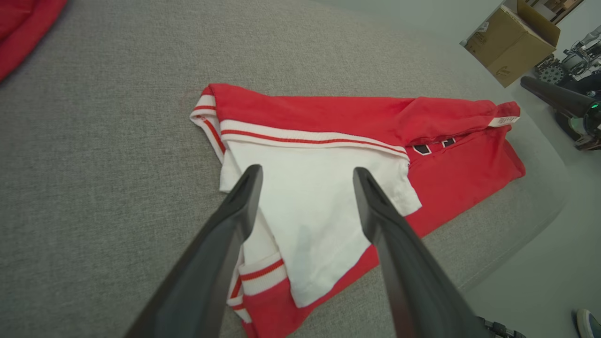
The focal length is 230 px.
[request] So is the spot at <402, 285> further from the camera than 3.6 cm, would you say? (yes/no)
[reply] yes
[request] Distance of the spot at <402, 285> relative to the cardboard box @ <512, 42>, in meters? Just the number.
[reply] 1.268
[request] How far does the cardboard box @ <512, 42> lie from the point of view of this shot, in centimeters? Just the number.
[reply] 87.6
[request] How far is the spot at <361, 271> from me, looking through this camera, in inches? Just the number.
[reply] 6.3
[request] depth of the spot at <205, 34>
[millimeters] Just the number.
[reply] 218
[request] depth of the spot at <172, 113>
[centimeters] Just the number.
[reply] 16.5
